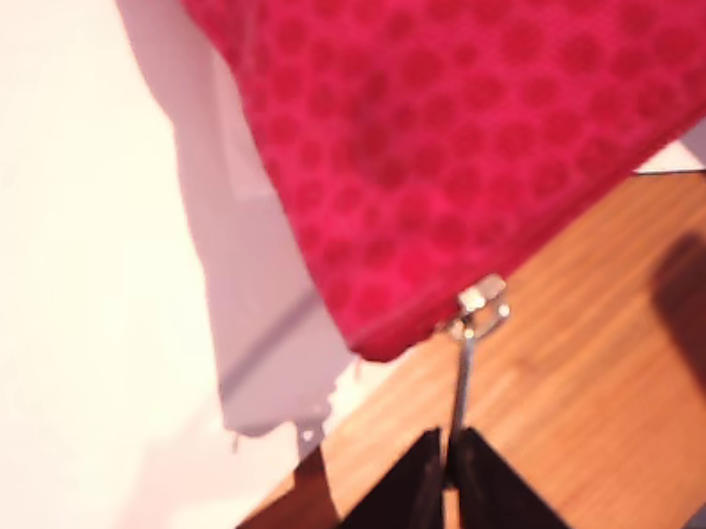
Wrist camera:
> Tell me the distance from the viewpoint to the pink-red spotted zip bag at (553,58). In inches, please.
4.9 inches
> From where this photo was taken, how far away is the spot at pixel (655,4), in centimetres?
11.7 centimetres
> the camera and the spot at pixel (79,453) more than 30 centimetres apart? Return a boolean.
False
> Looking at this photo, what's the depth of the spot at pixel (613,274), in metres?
0.220 metres
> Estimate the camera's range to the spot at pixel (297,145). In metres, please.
0.144 metres
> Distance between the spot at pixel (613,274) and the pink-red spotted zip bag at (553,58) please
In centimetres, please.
11.1 centimetres
